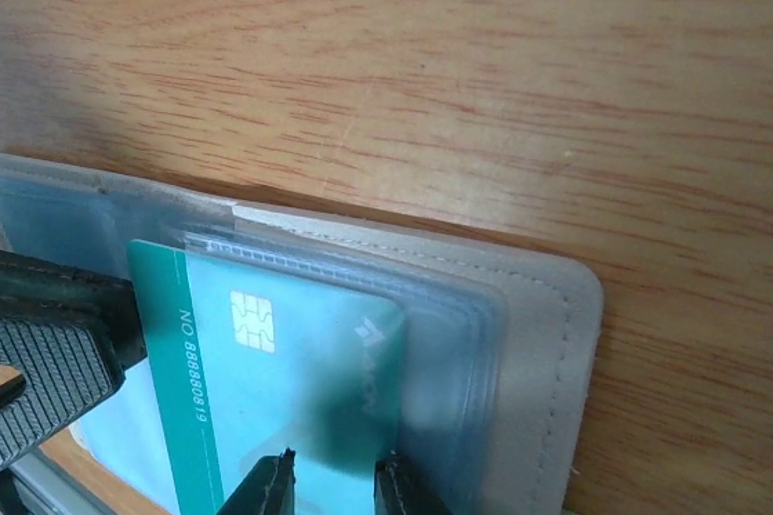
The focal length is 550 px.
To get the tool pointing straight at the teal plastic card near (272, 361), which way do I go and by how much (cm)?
Left: 1.1 centimeters, up: 1.9 centimeters.

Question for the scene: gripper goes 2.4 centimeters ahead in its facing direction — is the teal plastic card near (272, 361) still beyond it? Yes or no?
No.

